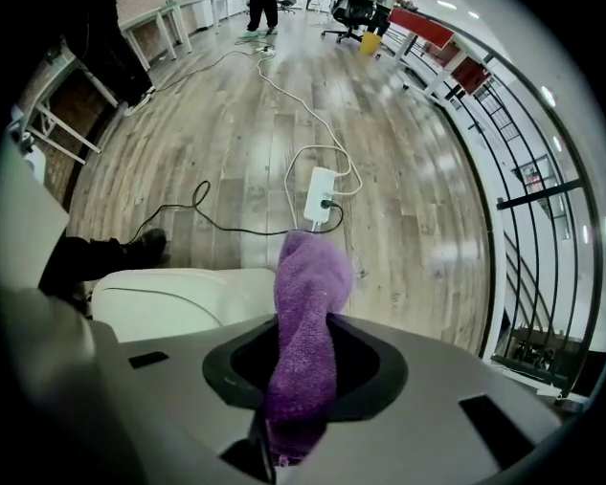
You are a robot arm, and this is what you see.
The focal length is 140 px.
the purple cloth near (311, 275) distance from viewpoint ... 10.2 cm
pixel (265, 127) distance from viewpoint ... 56.8 cm
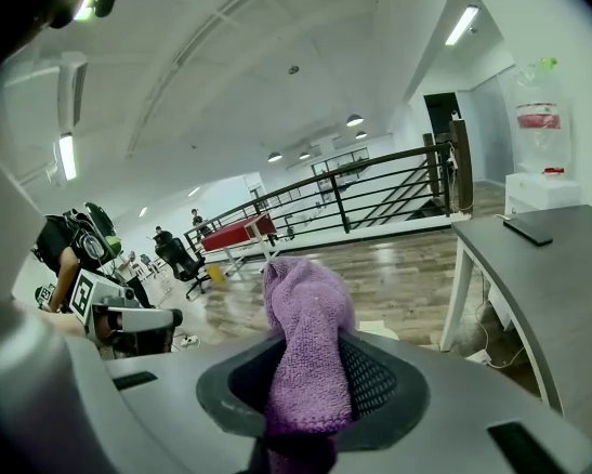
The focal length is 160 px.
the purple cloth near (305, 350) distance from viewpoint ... 7.6 cm
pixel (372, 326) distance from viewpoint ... 56.9 cm
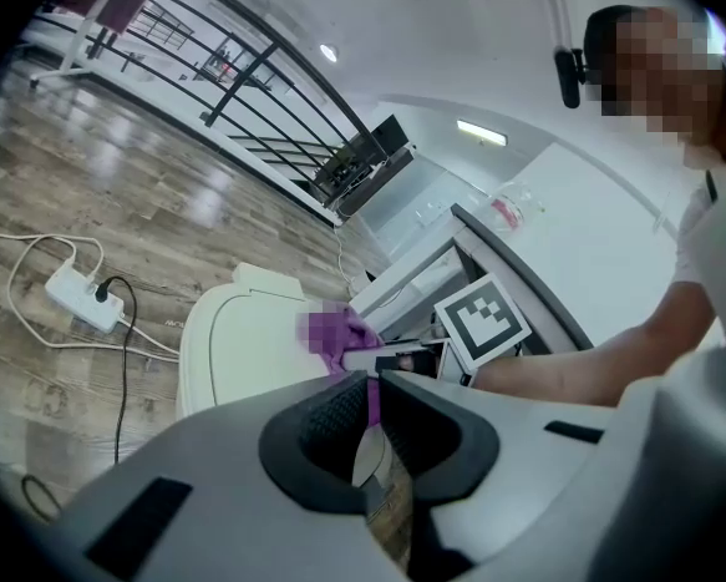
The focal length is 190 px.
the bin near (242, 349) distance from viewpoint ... 15.5 cm
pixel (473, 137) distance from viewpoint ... 264.8 cm
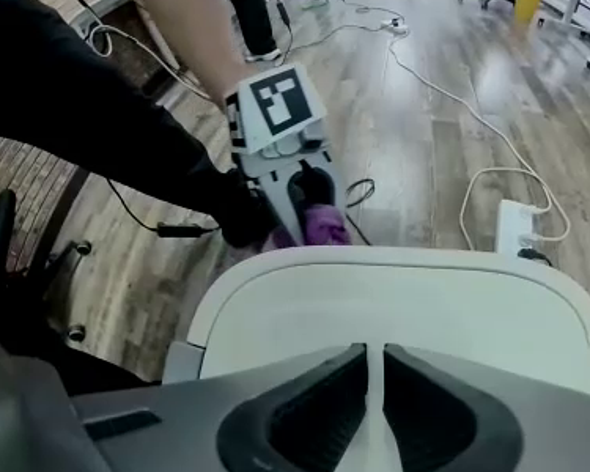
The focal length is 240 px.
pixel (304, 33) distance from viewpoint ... 144.3 cm
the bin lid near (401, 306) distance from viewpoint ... 12.1 cm
